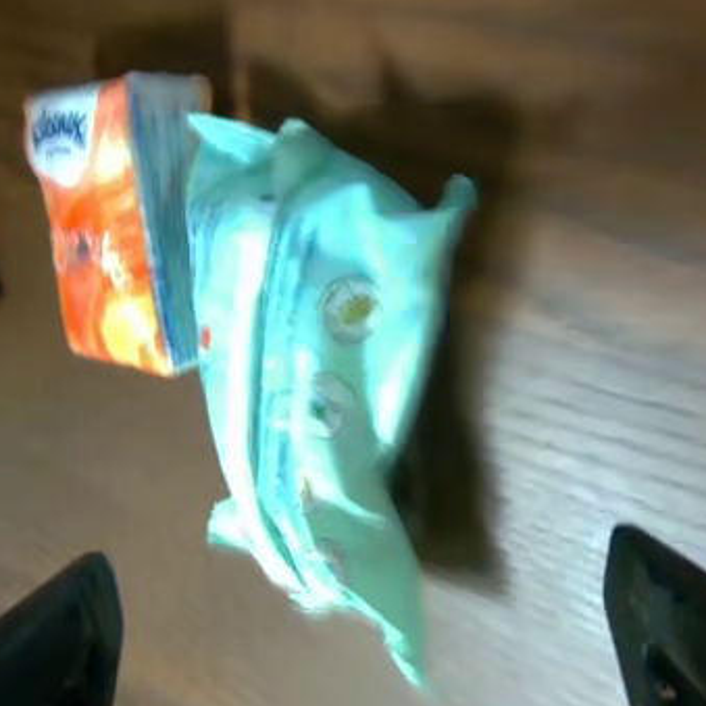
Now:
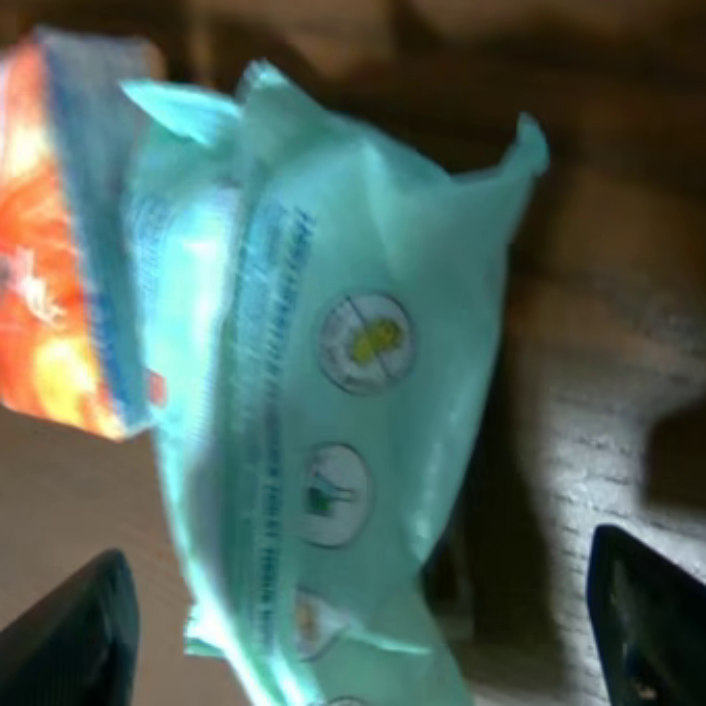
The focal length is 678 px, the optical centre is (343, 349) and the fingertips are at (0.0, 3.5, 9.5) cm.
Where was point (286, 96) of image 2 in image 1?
[309, 138]
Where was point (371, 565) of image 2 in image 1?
[351, 455]
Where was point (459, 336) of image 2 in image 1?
[415, 310]
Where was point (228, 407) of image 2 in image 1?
[260, 350]
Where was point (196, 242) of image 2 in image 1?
[243, 239]
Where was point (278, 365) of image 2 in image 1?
[294, 323]
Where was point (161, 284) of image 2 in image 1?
[211, 264]
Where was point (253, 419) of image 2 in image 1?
[276, 358]
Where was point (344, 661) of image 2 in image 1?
[329, 519]
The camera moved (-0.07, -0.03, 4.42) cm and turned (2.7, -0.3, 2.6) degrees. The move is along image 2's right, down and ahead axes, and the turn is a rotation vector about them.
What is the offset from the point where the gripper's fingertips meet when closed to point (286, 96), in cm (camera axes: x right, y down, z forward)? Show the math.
Match in image 1: (309, 138)
Lens distortion: small
Without the rotation = (309, 138) rotated by (-2.7, 0.3, -2.6) degrees = (304, 174)
Shift in y = 174 - 96 = 78 px
Pixels from centre = 174 - 349 = -175 px
Depth = (focal length * move down - pixels from centre * move ahead) / shift = (678 * (-0.03) - (-175) * 4.42) / 78 = (-20.34 - (-773.5)) / 78 = 753.16 / 78 = 9.7 cm
Right of the camera = (x - centre x) * depth / focal length = (286 - 343) * 9.7 / 678 = -0.8 cm
Down from the camera = (y - centre y) * depth / focal length = (96 - 349) * 9.7 / 678 = -3.6 cm
From the fingertips = (right, down, depth) - fingertips = (-0.8, -3.6, 9.7) - (0.0, 3.5, 9.5) = (-0.8, -7.1, 0.2) cm
Between the fingers? no
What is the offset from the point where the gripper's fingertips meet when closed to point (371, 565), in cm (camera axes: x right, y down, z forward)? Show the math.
Match in image 1: (351, 455)
Lens distortion: small
Without the rotation = (351, 455) rotated by (-2.7, 0.3, -2.6) degrees = (360, 487)
Shift in y = 487 - 565 = -78 px
Pixels from centre = 487 - 349 = 138 px
Depth = (focal length * move down - pixels from centre * move ahead) / shift = (678 * (-0.03) - 138 * 4.42) / (-78) = (-20.34 - 609.96) / (-78) = -630.3 / (-78) = 8.1 cm
Right of the camera = (x - centre x) * depth / focal length = (371 - 343) * 8.1 / 678 = 0.3 cm
Down from the camera = (y - centre y) * depth / focal length = (565 - 349) * 8.1 / 678 = 2.6 cm
From the fingertips = (right, down, depth) - fingertips = (0.3, 2.6, 8.1) - (0.0, 3.5, 9.5) = (0.3, -0.9, -1.4) cm
Between the fingers? maybe
